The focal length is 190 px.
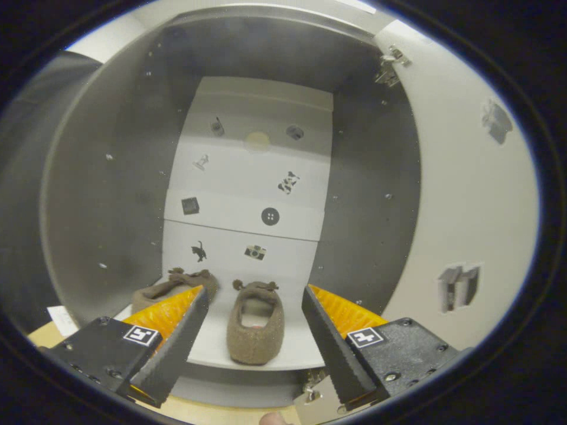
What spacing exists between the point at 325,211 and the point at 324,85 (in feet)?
1.195

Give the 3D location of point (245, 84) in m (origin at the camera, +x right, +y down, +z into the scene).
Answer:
(-0.078, -0.370, 0.364)

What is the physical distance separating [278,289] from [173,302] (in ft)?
1.118

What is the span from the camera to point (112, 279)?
173 mm

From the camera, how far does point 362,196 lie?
0.900 ft

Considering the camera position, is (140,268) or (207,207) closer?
(140,268)

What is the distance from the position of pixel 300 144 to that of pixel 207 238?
12.32 inches

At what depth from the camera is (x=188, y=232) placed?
1.211ft

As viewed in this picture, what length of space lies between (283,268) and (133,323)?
0.364 meters

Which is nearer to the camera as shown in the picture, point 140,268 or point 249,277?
point 140,268

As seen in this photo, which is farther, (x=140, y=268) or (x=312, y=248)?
(x=312, y=248)

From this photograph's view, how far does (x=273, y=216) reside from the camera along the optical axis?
1.312 feet

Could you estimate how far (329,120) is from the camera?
41.0 cm

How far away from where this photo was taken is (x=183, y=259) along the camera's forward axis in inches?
14.59

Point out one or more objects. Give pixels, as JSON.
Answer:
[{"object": "cabinet shelf", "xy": [296, 353]}]

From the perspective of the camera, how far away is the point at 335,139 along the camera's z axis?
39.4cm

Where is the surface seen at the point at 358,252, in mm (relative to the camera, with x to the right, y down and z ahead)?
(112, 67, 259)

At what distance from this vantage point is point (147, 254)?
291 millimetres
